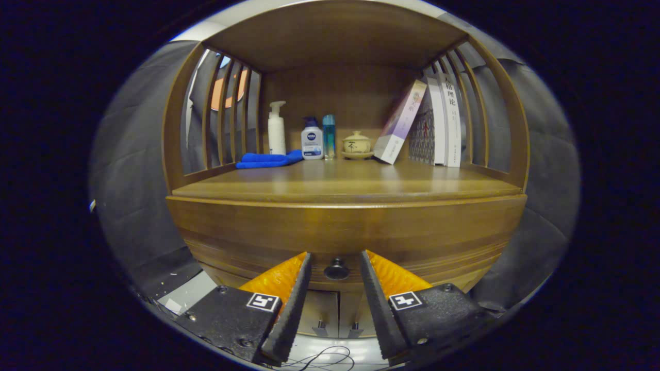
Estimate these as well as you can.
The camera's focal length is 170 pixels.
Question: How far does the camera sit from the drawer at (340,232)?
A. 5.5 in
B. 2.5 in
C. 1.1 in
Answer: A

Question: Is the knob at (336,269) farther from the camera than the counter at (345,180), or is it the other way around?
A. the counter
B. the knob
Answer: A

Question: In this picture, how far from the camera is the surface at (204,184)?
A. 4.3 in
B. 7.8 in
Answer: B

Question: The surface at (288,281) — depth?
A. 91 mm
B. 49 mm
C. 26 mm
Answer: A

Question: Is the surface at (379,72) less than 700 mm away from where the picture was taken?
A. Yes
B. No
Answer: A

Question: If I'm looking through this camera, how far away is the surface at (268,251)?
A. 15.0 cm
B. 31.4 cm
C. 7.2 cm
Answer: A

